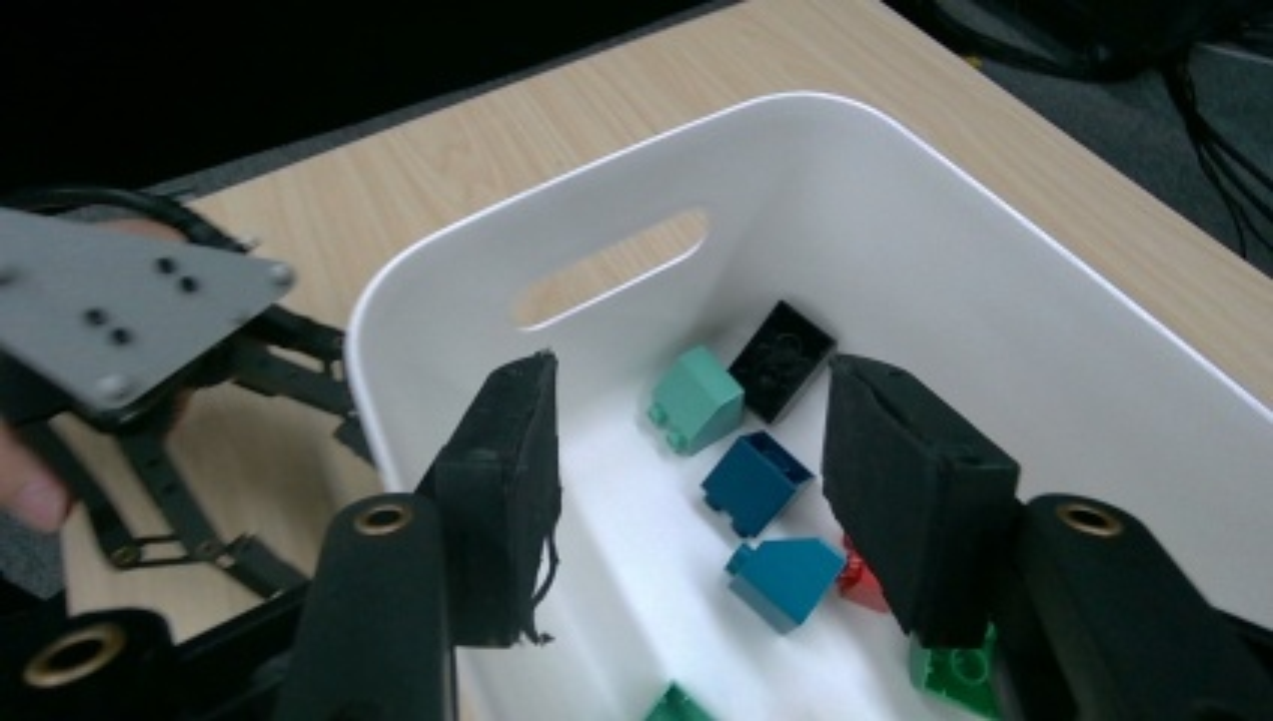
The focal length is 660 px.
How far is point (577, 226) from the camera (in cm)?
21.2
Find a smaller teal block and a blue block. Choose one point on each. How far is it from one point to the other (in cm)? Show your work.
Smaller teal block: at (695, 407), depth ≈ 28.7 cm
Blue block: at (758, 476), depth ≈ 26.7 cm
Gap across the image ≈ 3.6 cm
Depth gap = 28.7 - 26.7 = 2.0 cm
Distance = sqrt(gap across the image^2 + depth gap^2) = sqrt(3.6^2 + 2.0^2) = 4.1 cm
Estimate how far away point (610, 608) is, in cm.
26.8
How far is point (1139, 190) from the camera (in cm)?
39.3
